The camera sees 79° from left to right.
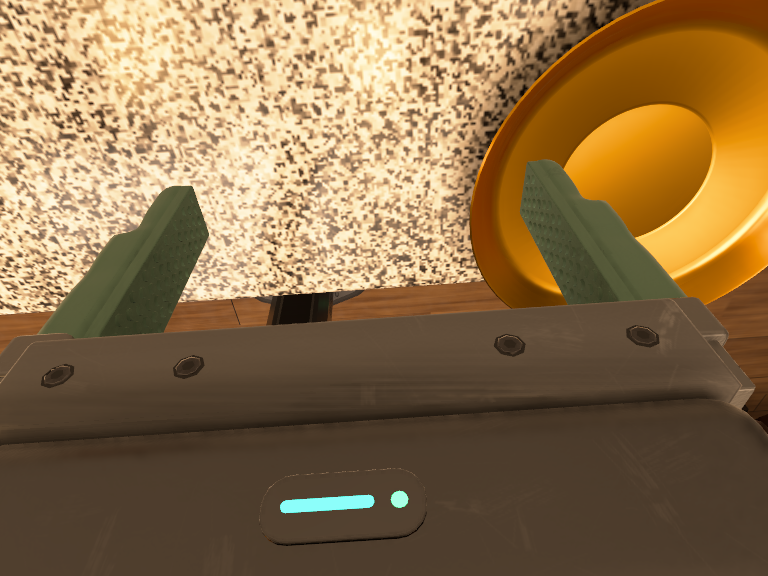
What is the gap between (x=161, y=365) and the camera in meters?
0.074

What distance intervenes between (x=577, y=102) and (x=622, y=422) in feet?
1.351

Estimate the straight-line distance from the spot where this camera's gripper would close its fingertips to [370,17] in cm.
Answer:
27.9

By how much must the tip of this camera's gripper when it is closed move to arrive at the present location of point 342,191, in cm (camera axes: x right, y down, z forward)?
(-3.4, -6.6, 30.5)

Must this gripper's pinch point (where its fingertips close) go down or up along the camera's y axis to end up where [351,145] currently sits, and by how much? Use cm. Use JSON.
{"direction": "up", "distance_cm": 10.3}

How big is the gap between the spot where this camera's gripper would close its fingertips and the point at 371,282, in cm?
38.2

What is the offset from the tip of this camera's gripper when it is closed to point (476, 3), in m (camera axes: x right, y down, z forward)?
(0.081, -0.194, 0.205)

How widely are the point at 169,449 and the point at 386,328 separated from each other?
36 millimetres

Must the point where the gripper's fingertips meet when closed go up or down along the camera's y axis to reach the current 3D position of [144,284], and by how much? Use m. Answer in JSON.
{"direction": "down", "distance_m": 0.030}

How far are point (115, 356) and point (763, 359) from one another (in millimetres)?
2700

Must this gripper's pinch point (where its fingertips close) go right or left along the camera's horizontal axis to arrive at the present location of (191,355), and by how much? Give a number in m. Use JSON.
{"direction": "left", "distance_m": 0.023}

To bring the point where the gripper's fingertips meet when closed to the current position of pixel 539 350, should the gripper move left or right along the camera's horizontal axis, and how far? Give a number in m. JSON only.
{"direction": "right", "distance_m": 0.032}

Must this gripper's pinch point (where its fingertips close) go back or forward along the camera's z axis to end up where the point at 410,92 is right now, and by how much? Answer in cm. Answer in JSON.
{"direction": "forward", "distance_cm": 24.7}

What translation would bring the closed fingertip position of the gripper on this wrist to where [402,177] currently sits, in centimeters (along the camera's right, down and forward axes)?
(2.6, -7.8, 29.8)

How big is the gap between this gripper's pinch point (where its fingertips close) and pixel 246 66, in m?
0.296

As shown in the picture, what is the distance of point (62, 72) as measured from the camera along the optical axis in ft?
1.268

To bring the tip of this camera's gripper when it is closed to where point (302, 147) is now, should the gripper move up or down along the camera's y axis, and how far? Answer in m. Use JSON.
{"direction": "up", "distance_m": 0.101}

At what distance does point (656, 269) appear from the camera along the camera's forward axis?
10.5 cm

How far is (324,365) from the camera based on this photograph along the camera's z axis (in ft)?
0.235

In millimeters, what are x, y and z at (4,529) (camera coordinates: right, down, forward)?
(-44, 28, 54)
